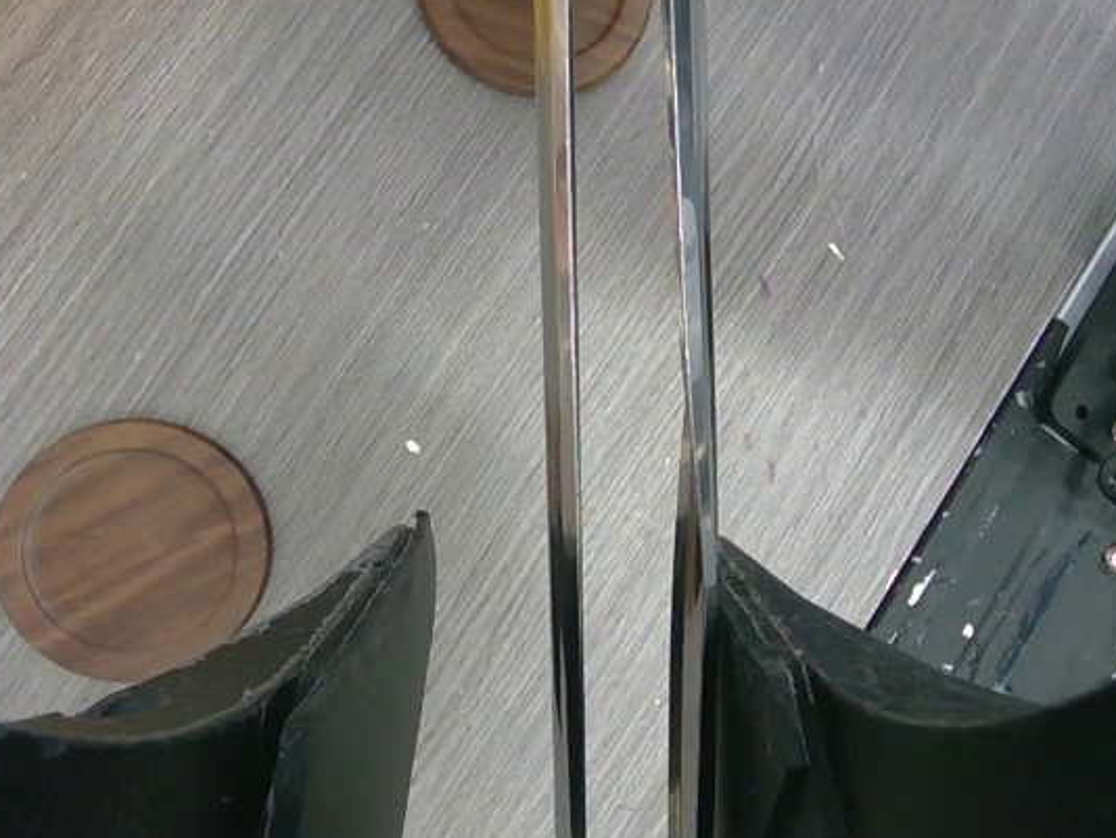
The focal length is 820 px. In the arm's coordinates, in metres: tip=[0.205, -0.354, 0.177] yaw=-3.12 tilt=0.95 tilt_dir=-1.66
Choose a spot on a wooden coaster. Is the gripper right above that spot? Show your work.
Wooden coaster: at (132, 527)
Going straight down, the gripper lands at: (496, 523)
Error right in the picture ≈ -0.125 m
Error up in the picture ≈ -0.001 m
Picture right, in the arm's axes = (cos(yaw), sin(yaw)) = (cos(-3.12), sin(-3.12)) = (-1.000, -0.022)
Picture up, in the arm's axes = (-sin(yaw), cos(yaw)) = (0.022, -1.000)
Move = error right · picture right + error up · picture up = -0.125 · (-1.000, -0.022) + (-0.001) · (0.022, -1.000) = (0.125, 0.004) m
Target = tip + move = (0.205, -0.354) + (0.125, 0.004) = (0.330, -0.350) m
Length of the move = √(0.125² + 0.004²) = 0.125 m
Lined up (within 0.02 m)? 0.125 ≥ 0.02, so no
